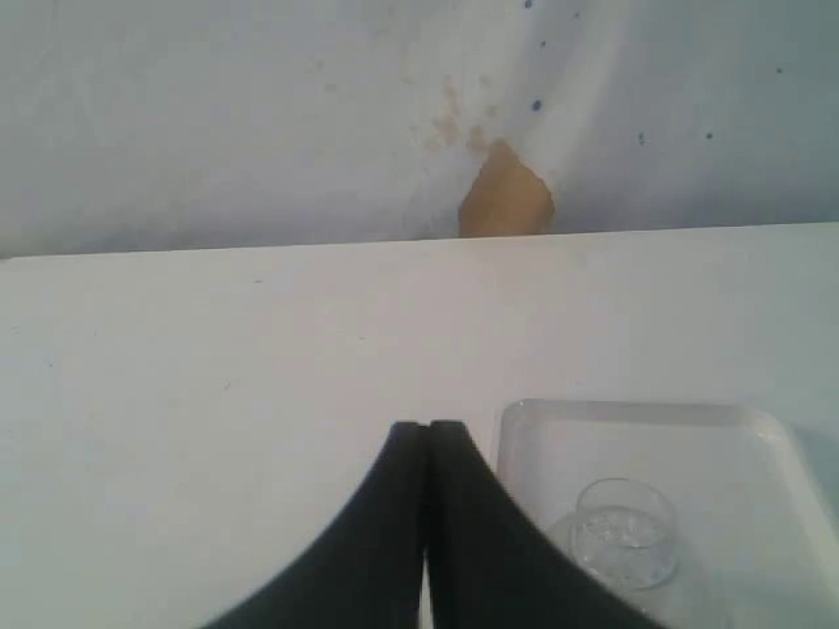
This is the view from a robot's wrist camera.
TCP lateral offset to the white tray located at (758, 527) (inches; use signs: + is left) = -6.9
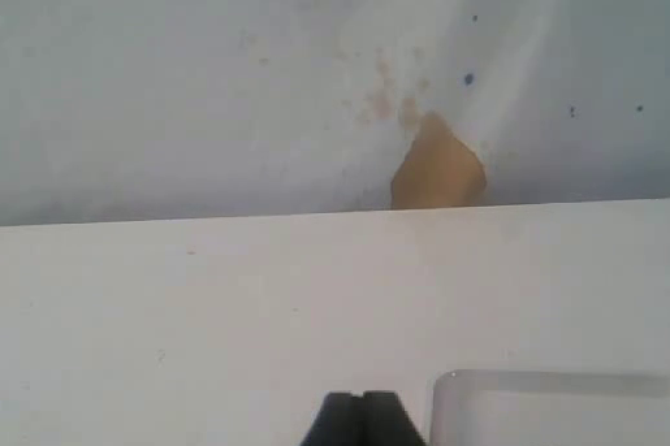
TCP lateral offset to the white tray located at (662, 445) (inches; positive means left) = -7.1
